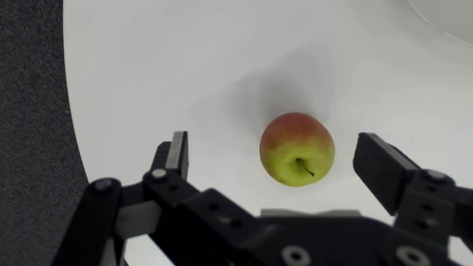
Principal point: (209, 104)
Using a camera-centered coordinate system with x forward, y right, z down, where is the apple, in mm?
=> [260, 74, 32]
